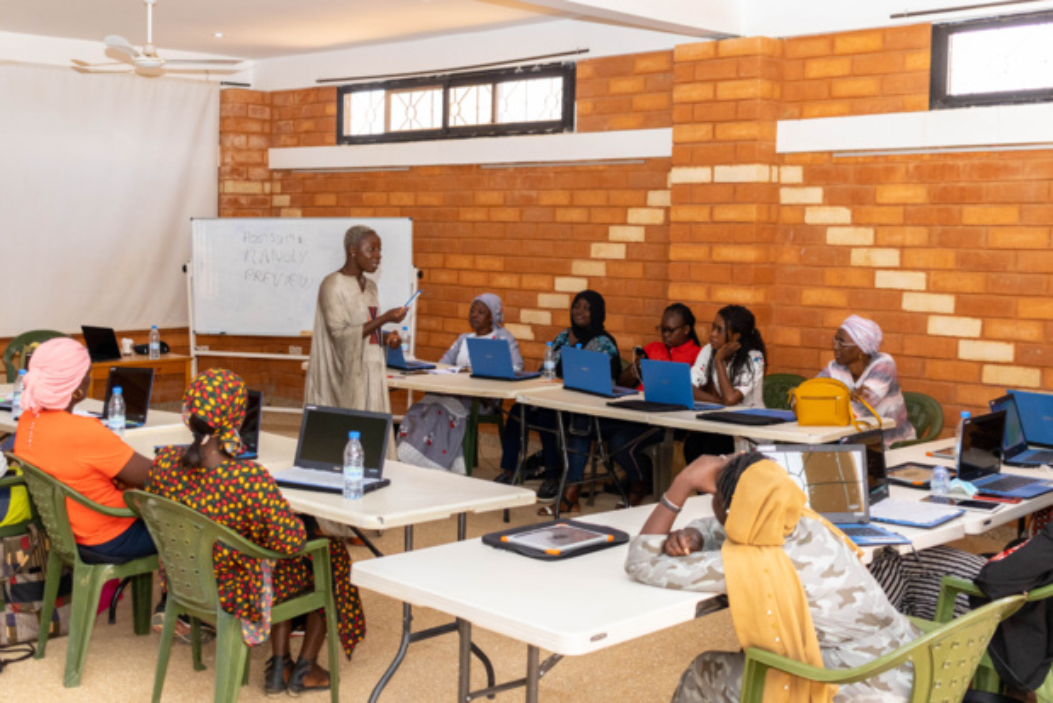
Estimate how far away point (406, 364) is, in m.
7.059
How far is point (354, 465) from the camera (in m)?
3.906
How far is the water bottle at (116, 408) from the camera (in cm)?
521.5
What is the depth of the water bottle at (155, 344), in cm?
825.8
